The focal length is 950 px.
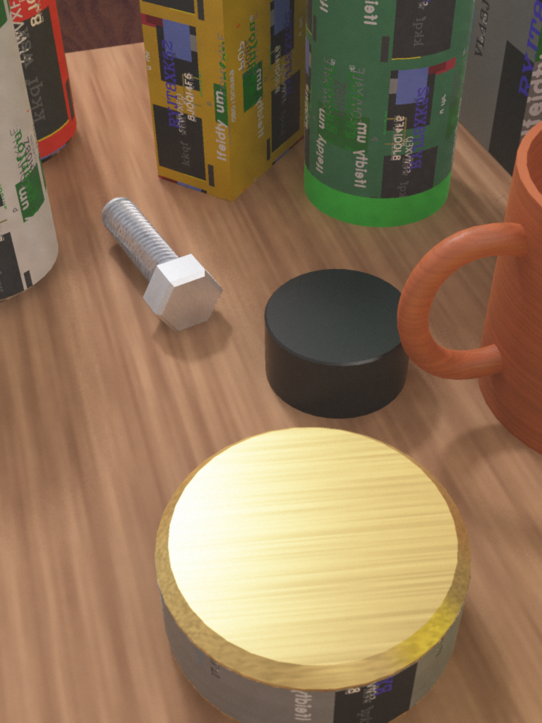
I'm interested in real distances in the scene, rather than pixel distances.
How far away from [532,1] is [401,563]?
262 mm

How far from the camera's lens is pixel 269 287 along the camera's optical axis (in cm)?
38.6

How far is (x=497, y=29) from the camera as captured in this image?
0.43 metres

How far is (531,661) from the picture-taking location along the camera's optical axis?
26.4cm

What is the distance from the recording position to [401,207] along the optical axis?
0.41m

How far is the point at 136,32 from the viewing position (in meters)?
0.88

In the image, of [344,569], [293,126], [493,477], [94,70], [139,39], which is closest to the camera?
[344,569]

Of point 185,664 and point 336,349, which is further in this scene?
point 336,349

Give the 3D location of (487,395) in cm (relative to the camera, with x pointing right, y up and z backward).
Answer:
(7.6, -1.2, -33.4)

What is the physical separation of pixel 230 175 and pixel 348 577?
22.8cm

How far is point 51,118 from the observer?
0.44 m

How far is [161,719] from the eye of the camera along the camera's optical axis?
0.829ft

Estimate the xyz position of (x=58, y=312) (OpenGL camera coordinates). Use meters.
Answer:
(-0.084, 0.019, -0.376)

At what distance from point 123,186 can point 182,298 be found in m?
0.11

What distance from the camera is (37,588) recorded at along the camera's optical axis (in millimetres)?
283

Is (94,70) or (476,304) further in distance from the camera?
(94,70)

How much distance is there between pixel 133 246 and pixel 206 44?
8.7cm
